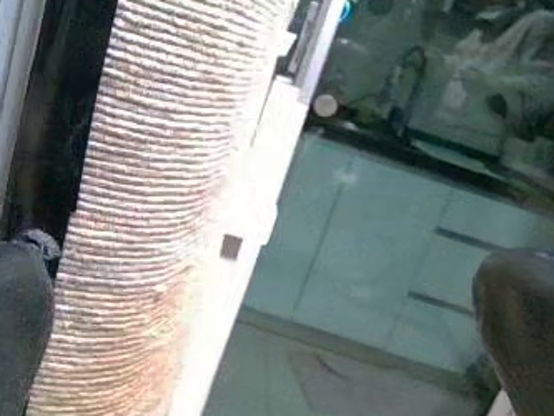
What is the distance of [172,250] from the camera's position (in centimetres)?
13.8

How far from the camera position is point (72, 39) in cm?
11.0

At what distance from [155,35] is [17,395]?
0.205ft

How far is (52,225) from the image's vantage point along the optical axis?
0.117 m

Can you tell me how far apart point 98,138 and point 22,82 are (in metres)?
0.016

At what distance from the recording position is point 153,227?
13.1 centimetres

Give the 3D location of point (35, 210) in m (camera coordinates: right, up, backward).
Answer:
(-0.043, -0.001, -0.116)

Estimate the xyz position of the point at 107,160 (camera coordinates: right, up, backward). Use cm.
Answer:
(-3.0, 0.8, -11.8)

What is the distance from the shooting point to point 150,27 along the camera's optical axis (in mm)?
113

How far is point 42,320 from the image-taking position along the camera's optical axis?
0.304ft

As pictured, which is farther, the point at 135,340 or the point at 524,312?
the point at 135,340

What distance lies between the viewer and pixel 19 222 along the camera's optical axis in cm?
11.5

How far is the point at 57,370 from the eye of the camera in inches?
5.01

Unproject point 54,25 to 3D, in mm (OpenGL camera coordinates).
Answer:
(-37, 30, -109)

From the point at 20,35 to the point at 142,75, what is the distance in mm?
21

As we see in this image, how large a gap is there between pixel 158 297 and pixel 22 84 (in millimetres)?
53

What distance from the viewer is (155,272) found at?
0.447ft
